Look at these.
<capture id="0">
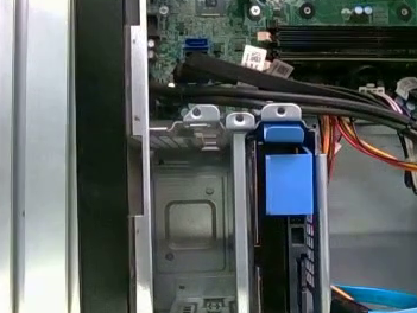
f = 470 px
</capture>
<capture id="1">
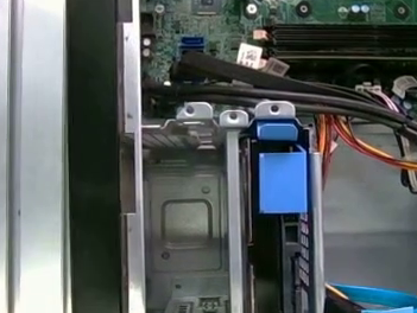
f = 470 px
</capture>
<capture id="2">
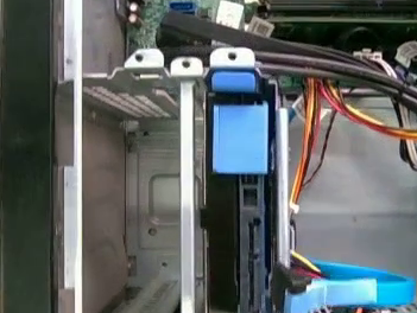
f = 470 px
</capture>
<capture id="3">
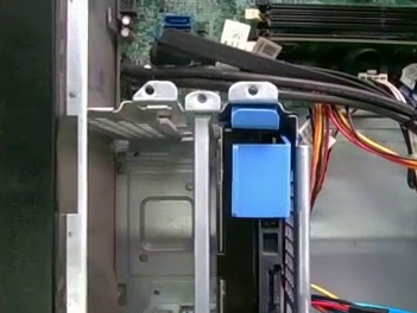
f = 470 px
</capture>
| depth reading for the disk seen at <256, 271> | 0.17 metres |
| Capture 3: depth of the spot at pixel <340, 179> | 0.32 metres |
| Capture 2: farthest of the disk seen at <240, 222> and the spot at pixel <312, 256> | the spot at pixel <312, 256> |
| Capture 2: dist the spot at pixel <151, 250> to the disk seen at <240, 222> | 0.17 metres |
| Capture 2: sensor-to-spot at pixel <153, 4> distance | 0.33 metres |
